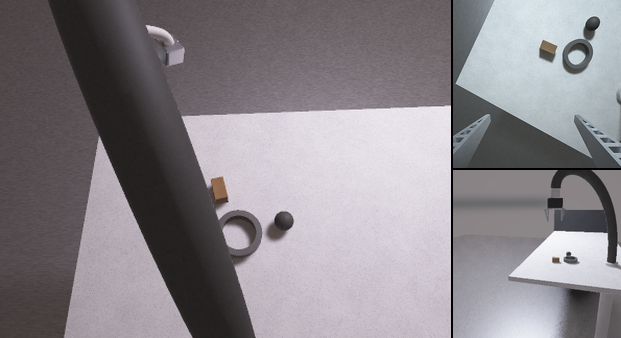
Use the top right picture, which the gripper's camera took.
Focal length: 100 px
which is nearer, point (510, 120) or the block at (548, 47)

the block at (548, 47)

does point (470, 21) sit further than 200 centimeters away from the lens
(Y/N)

N

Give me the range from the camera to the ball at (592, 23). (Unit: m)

0.328 meters

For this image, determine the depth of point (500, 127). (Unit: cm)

139.8 centimeters

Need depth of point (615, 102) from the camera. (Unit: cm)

45.2 centimeters

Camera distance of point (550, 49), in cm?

35.0 centimeters

